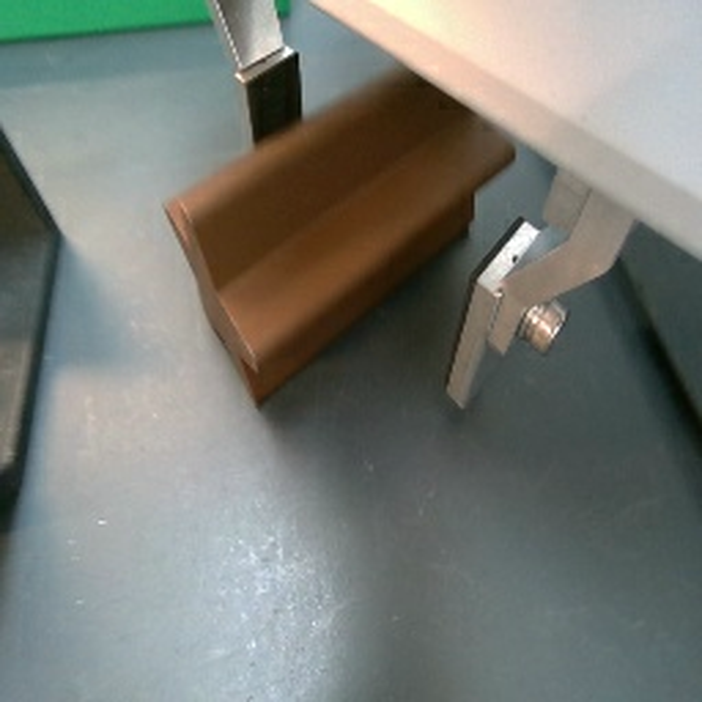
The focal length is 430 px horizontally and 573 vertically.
I need to know which is nearer the camera, the spot at pixel (x=470, y=664) or the spot at pixel (x=522, y=171).
[A] the spot at pixel (x=522, y=171)
[B] the spot at pixel (x=470, y=664)
[B] the spot at pixel (x=470, y=664)

From the camera, how far is the spot at pixel (x=132, y=108)?
[A] 8.0 in
[B] 17.5 in
[A] 8.0 in

Is it more than 1.3 in from the camera to the spot at pixel (x=566, y=72)?
[A] Yes
[B] No
[A] Yes

How far from the camera would you say the spot at pixel (x=368, y=272) is?
[A] 7.2 in
[B] 4.7 in
[C] 3.1 in
[D] 10.9 in
[B] 4.7 in

Please report the distance between the lens and the spot at pixel (x=72, y=429).
[A] 5.3 in
[B] 11.7 in
[A] 5.3 in

Estimate the distance between the camera and the spot at pixel (x=75, y=486).
[A] 1.4 in
[B] 2.7 in
[C] 5.0 in
[D] 0.8 in
[C] 5.0 in

